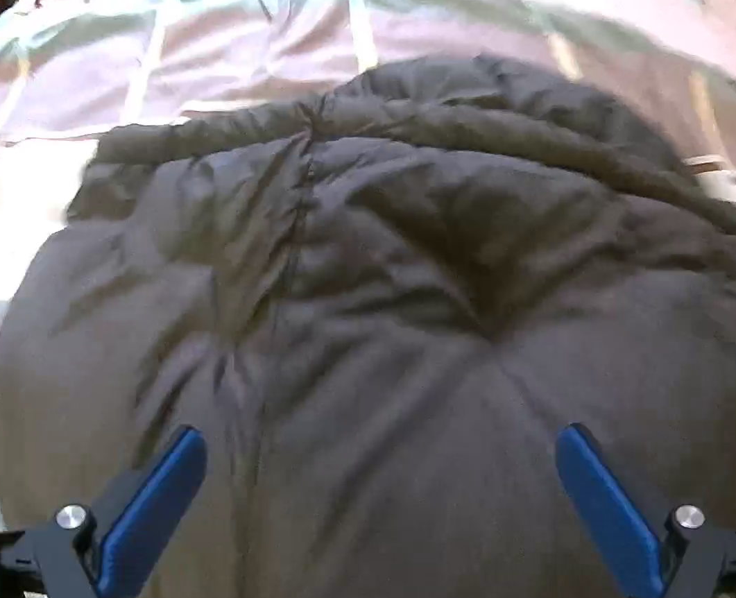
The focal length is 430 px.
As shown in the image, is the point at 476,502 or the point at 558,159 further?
the point at 558,159

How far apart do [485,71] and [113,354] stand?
230 mm

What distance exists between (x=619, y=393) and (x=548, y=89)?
0.17 meters

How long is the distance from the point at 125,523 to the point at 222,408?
0.08 meters

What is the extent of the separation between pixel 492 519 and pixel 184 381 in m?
0.12

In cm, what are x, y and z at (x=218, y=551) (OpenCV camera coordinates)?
(-5.5, 9.1, 12.9)

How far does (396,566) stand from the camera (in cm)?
12.4

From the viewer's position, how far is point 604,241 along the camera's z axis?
16.4 centimetres

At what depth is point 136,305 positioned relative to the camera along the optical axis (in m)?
0.16

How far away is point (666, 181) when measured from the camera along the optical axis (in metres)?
0.19

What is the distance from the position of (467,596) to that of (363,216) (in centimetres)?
14.5

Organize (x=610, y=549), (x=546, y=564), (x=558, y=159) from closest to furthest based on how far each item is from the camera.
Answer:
(x=610, y=549) → (x=546, y=564) → (x=558, y=159)

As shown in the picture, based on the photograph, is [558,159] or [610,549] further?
[558,159]

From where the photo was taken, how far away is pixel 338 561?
12.6 cm

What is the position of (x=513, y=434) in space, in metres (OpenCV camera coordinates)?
(0.050, 0.047, 0.136)

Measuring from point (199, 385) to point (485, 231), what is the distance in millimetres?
123

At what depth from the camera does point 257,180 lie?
17.1cm

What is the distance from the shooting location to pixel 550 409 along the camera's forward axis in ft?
0.45

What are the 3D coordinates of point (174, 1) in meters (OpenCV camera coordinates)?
(-0.203, -0.309, 0.330)

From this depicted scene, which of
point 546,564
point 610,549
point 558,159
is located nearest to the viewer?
point 610,549

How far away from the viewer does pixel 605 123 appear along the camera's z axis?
0.21 metres

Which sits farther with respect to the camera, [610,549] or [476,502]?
[476,502]

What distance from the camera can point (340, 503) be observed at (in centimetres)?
13.2
